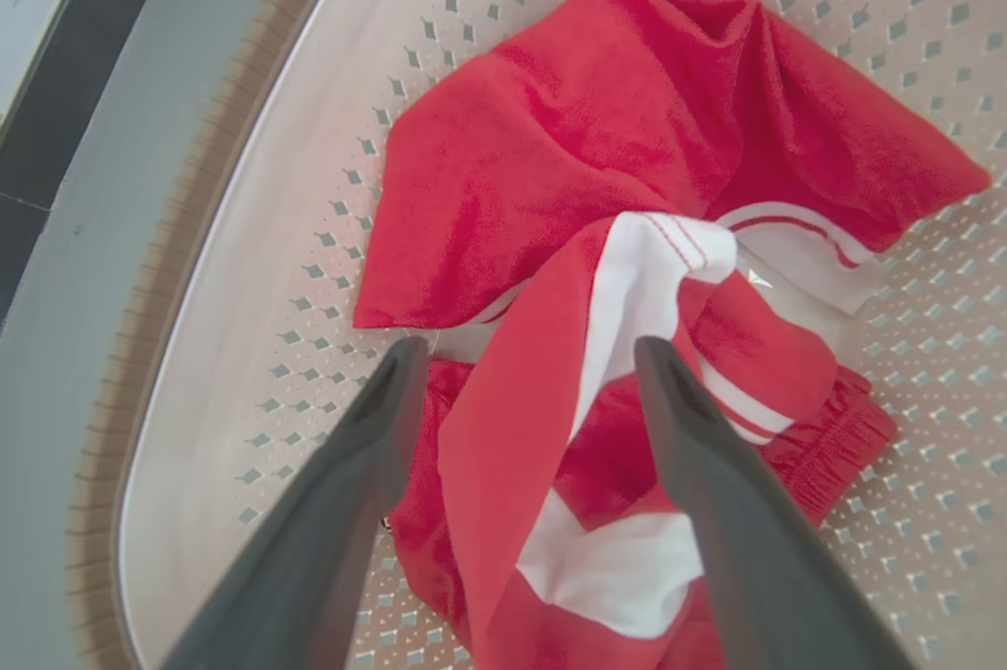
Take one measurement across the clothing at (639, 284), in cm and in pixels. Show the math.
True size ≈ 23.8 cm
Endpoints: (420, 598), (811, 39)
Apparent size = √((811 − 420)² + (598 − 39)²) = 682 px
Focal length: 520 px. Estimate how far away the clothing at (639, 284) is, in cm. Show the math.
Distance = focal length × true size / apparent size = 520 × 23.8 / 682 = 18.1 cm
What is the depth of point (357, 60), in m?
0.163
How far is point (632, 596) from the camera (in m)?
0.140
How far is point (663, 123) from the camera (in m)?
0.177
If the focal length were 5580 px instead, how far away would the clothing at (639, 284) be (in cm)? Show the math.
Distance = focal length × true size / apparent size = 5580 × 23.8 / 682 = 194.7 cm
